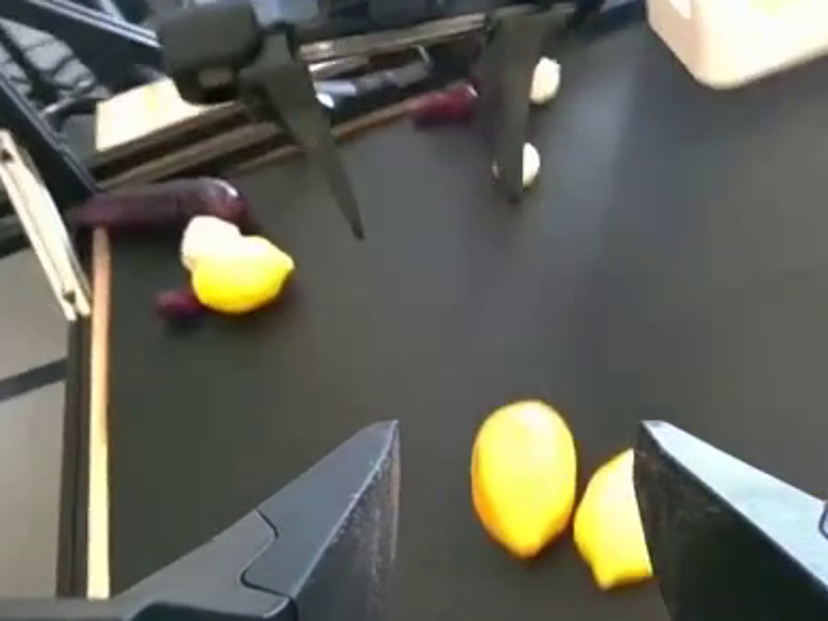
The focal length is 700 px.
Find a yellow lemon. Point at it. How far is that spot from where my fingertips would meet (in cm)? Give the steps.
Where the fingertips would meet: at (537, 462), depth ≈ 10.9 cm
Yellow lemon: at (526, 449), depth ≈ 36.0 cm
Ahead = object depth - fingertip depth = 36.0 - 10.9 = 25.1 cm
Right of the fingertips ≈ 1.8 cm
Down from the fingertips ≈ 3.6 cm
Straight-line distance = sqrt(ahead^2 + right^2 + down^2) = sqrt(25.1^2 + 1.8^2 + 3.6^2) = 25.4 cm
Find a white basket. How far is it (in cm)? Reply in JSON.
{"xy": [735, 39], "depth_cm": 52.1}
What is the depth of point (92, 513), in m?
0.45
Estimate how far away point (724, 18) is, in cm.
51.4
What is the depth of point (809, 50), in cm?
55.0
